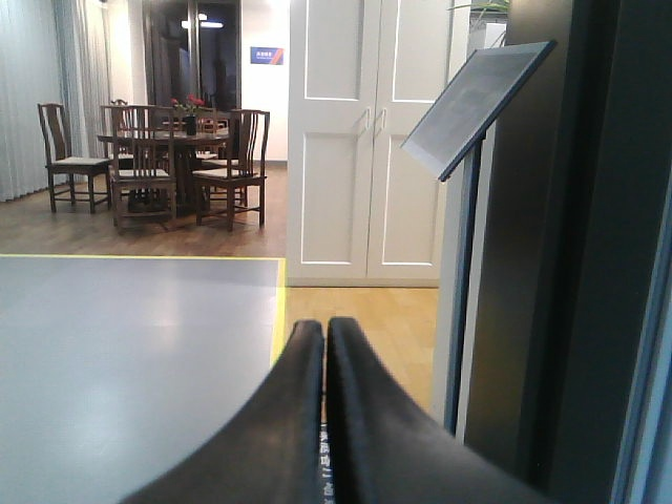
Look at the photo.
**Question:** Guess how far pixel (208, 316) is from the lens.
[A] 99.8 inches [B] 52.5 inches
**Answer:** A

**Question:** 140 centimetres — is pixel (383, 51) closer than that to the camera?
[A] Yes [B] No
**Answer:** B

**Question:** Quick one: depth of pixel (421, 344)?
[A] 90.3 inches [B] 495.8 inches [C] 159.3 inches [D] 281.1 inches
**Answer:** A

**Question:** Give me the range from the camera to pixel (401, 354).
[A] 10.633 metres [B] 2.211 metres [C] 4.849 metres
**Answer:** B

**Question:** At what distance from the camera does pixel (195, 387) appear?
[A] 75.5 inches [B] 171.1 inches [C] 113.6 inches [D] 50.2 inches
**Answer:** A

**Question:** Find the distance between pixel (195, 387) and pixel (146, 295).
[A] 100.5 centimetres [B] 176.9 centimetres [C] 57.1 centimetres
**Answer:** A

